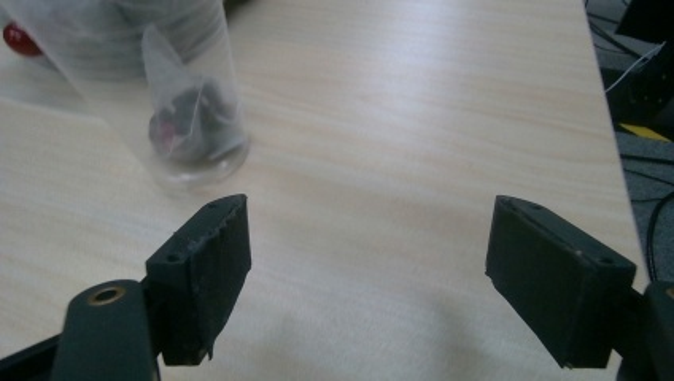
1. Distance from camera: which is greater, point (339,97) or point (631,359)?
point (339,97)
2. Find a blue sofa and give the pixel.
No blue sofa in this image
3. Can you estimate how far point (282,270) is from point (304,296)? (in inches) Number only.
0.5
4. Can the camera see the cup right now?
Yep
